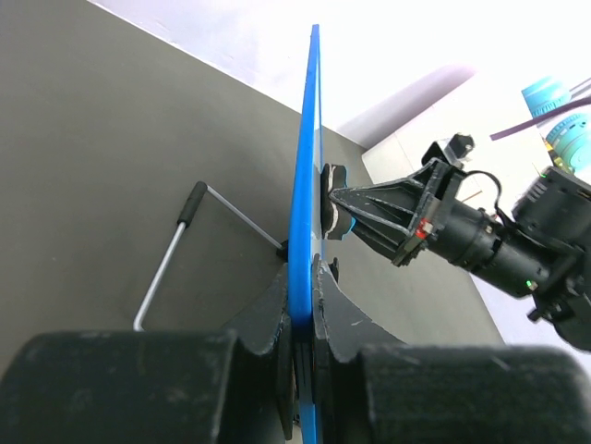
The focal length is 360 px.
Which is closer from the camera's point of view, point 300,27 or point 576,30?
point 300,27

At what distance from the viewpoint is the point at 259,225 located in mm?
367

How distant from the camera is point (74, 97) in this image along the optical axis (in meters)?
0.275

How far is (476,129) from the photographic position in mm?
573

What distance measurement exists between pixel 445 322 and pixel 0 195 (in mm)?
607

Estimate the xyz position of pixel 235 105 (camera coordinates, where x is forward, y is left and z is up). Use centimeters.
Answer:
(44.4, 8.0, 14.4)

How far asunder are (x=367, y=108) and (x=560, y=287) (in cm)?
42.0

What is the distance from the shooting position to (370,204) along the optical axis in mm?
341

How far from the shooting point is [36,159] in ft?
0.755

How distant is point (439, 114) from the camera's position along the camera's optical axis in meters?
0.613

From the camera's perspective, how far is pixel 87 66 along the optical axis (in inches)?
11.82

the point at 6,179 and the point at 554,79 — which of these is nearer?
the point at 6,179

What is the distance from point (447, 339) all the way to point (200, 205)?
1.520 feet

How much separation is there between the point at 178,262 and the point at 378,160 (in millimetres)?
493

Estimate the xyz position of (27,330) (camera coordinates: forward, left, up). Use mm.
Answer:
(184, 141, -56)

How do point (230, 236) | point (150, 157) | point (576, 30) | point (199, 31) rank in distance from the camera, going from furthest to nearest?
point (576, 30) → point (199, 31) → point (230, 236) → point (150, 157)

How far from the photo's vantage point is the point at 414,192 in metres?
0.350

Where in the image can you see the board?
(305,166)
